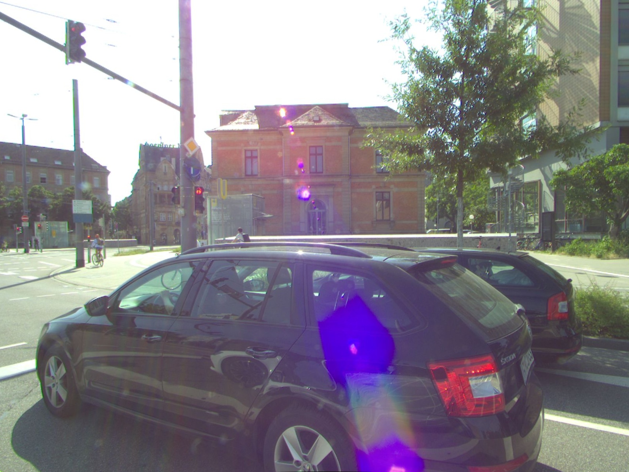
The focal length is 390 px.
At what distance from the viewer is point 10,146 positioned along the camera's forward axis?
7799cm

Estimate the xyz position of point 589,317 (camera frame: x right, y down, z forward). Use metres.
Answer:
(4.38, 1.24, 6.02)

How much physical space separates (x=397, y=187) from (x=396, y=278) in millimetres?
34780

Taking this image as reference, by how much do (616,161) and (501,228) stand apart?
17.1 m

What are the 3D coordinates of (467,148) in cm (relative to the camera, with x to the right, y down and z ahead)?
(277, -152, 694)

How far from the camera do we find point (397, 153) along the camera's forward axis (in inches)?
333

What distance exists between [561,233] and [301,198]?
820 inches

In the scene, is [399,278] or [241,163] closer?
[399,278]

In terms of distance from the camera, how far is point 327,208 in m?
35.4

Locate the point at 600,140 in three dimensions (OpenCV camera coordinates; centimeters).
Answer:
(453, -145, 604)

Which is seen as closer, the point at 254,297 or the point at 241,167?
the point at 254,297

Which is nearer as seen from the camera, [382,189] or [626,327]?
[626,327]

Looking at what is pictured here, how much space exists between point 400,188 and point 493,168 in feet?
95.8

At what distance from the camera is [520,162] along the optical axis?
26.2ft

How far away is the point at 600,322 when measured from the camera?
599cm

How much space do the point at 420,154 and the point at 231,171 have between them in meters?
31.3

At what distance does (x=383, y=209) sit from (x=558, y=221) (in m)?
14.1

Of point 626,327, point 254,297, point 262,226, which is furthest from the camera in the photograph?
point 262,226

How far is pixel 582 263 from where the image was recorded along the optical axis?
17.9 meters

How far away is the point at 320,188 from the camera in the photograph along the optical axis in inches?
1393

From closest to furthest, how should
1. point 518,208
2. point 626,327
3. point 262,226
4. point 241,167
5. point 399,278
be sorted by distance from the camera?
1. point 399,278
2. point 626,327
3. point 262,226
4. point 518,208
5. point 241,167

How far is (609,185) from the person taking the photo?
70.3 feet

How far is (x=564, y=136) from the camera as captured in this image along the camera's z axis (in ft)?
20.6
